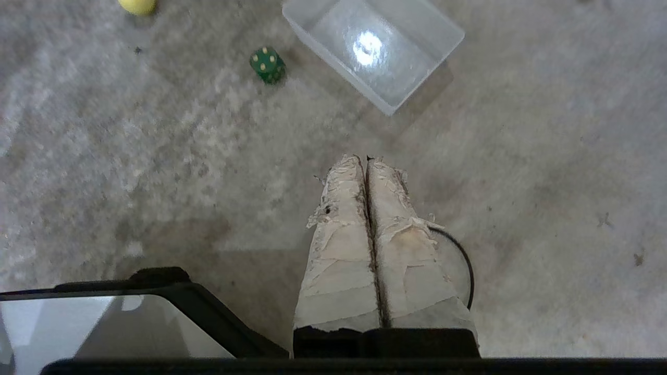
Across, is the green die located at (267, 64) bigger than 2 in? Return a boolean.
true
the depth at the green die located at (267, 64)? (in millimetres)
590 mm
